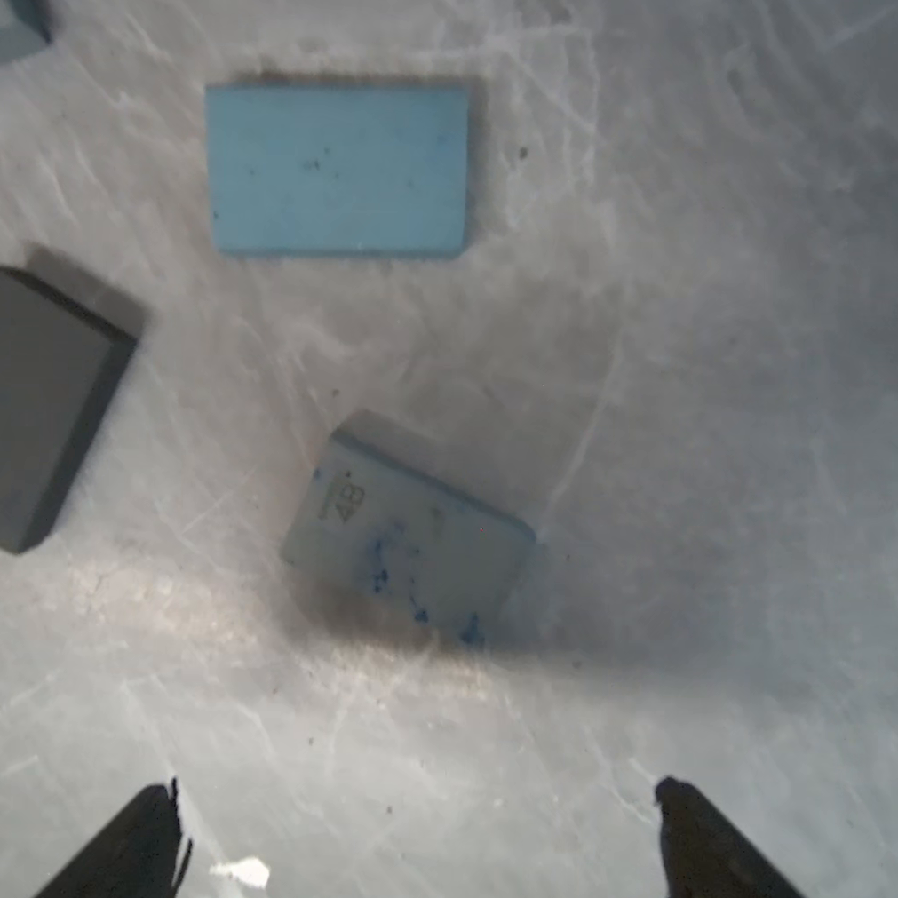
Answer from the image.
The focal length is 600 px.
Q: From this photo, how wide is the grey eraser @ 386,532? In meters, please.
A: 0.024 meters, roughly.
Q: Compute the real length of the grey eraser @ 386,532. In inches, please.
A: Best guess, 1.7 inches.
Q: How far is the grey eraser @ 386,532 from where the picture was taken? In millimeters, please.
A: That's 114 millimeters.
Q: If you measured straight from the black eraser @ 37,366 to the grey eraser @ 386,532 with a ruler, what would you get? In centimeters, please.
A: Approximately 6.9 centimeters.
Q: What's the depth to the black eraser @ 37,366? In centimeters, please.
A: Approximately 10.7 centimeters.
